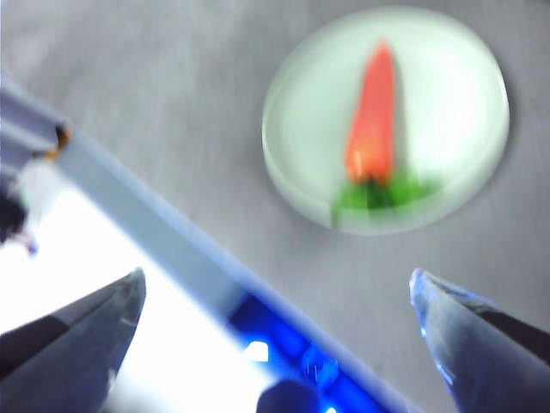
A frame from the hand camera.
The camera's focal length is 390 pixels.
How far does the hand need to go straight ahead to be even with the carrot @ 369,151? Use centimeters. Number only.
18.2
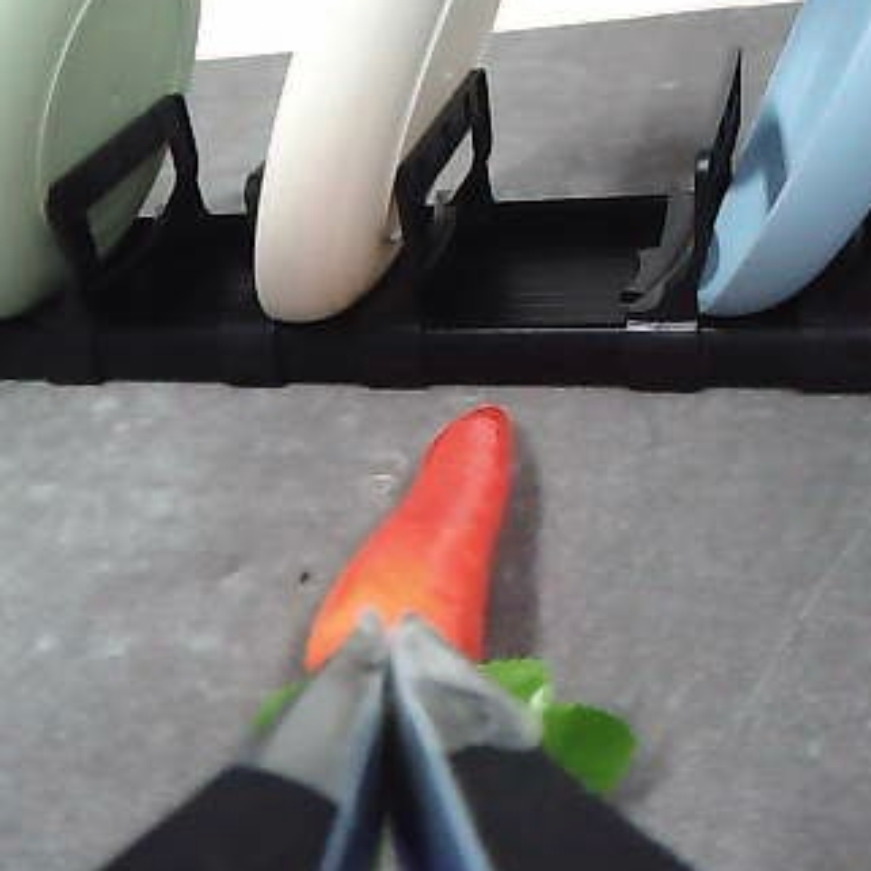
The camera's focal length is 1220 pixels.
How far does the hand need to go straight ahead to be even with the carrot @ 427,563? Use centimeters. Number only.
14.4
